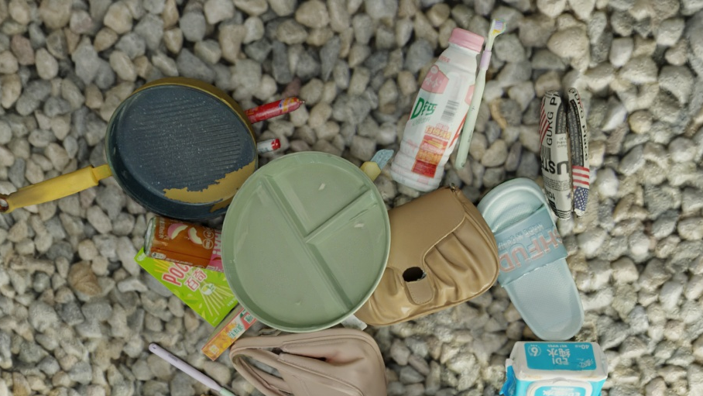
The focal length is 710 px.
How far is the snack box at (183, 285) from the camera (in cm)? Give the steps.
Endpoints: (140, 249), (223, 318)
True size ≈ 15.7 cm
Apparent size = √((223 − 140)² + (318 − 249)²) = 108 px
Depth = focal length × true size ÷ apparent size = 710 × 15.7 ÷ 108 = 103.2 cm
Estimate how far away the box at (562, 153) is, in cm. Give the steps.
Endpoints: (558, 92), (568, 219)
True size ≈ 15.8 cm
Apparent size = √((568 − 558)² + (219 − 92)²) = 127 px
Depth = focal length × true size ÷ apparent size = 710 × 15.8 ÷ 127 = 88.3 cm
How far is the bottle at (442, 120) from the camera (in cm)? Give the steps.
Endpoints: (469, 31), (410, 188)
True size ≈ 21.1 cm
Apparent size = √((469 − 410)² + (188 − 31)²) = 168 px
Depth = focal length × true size ÷ apparent size = 710 × 21.1 ÷ 168 = 89.2 cm
